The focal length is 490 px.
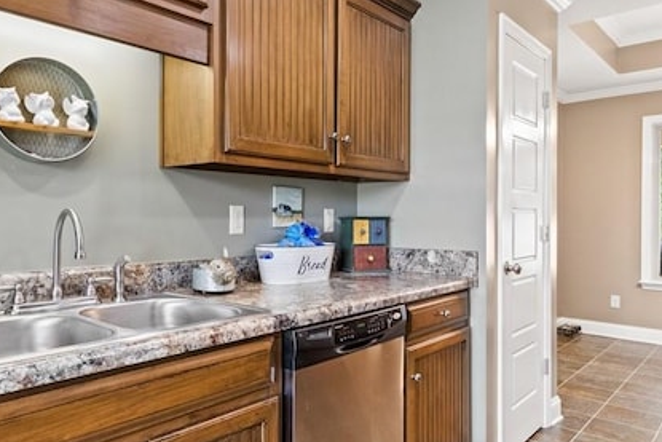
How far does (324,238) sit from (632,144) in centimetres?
390

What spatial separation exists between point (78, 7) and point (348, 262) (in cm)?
163

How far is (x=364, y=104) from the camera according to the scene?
2.28 metres

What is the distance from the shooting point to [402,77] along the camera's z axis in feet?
8.23

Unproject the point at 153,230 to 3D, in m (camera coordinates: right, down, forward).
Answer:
(-0.67, 0.04, 1.79)

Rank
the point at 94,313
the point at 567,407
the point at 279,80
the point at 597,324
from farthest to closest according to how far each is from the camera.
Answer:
the point at 597,324, the point at 567,407, the point at 279,80, the point at 94,313

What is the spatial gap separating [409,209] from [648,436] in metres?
1.86

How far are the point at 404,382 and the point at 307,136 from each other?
1.03 m

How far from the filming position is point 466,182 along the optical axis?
2.36 meters

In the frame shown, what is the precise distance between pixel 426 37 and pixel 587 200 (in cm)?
355

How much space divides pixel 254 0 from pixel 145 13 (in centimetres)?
44

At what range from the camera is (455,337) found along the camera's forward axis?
2199 mm

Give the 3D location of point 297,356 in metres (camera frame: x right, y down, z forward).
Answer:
(-0.10, 0.39, 1.40)

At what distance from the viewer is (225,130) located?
1.67m

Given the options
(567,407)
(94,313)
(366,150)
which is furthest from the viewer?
(567,407)

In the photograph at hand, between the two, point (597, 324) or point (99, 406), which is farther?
point (597, 324)

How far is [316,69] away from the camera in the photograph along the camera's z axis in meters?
2.03

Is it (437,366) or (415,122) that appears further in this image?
(415,122)

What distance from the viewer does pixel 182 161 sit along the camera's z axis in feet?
5.77

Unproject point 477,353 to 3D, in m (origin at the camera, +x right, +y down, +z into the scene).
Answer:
(0.67, 0.62, 2.32)

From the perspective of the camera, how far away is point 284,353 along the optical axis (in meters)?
1.40

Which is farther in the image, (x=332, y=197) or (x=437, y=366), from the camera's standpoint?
(x=332, y=197)

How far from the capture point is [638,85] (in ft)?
16.3
